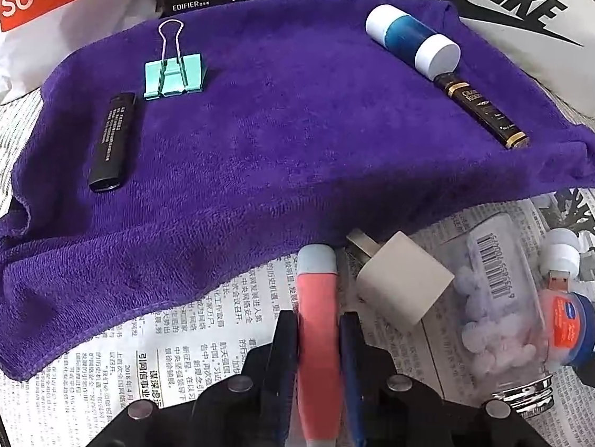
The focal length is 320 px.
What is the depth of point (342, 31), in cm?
23.5
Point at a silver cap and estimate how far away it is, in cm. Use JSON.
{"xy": [525, 398], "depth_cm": 8.8}
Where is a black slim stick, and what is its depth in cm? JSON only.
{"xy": [113, 142], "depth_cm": 15.2}
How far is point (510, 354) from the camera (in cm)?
11.0
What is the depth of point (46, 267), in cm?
9.2
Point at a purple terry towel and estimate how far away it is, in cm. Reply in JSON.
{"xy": [280, 148], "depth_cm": 16.7}
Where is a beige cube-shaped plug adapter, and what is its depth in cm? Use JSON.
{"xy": [404, 285], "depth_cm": 11.1}
